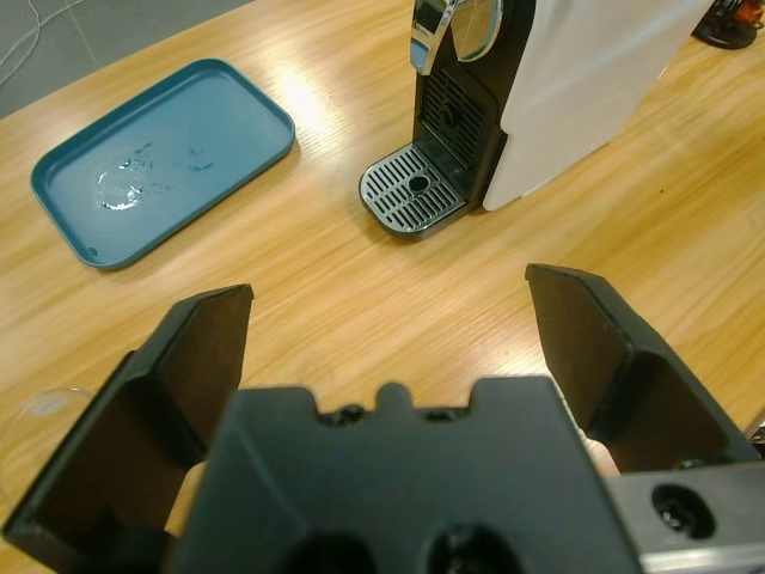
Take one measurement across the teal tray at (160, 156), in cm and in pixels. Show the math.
Real size ≈ 24.0 cm
Edges: (58, 230), (259, 89)
Size in the image = √((259 − 58)² + (230 − 89)²) = 246 px
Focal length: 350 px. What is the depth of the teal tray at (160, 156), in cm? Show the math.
Depth = focal length × real size ÷ size in the image = 350 × 24.0 ÷ 246 = 34.1 cm
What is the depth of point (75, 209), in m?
0.339
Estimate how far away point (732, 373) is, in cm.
29.2
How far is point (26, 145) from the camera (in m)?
0.369
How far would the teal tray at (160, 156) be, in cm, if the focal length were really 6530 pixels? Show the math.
Depth = focal length × real size ÷ size in the image = 6530 × 24.0 ÷ 246 = 637.1 cm
